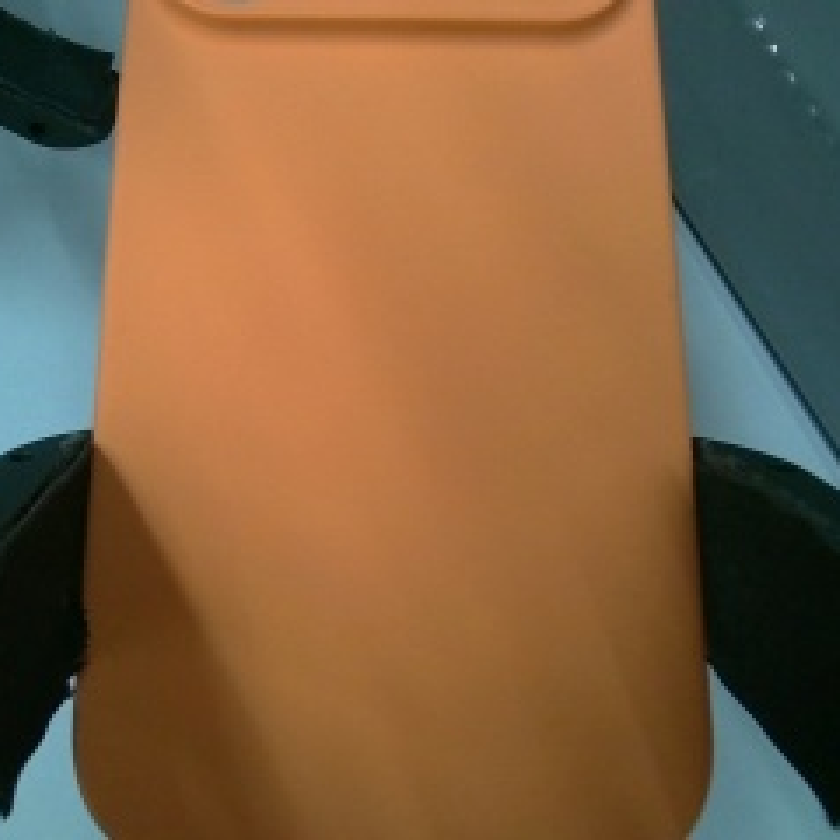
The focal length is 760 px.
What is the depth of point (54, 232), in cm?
17.5
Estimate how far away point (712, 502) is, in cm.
7.9
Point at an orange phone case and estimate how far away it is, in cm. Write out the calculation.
Location: (397, 663)
Edge pixels: (99, 420), (684, 420)
Size in the image = 684 − 99 = 585 px
Actual size ≈ 6.4 cm
Depth = focal length × actual size ÷ size in the image = 760 × 6.4 ÷ 585 = 8.3 cm
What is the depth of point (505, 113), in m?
0.09
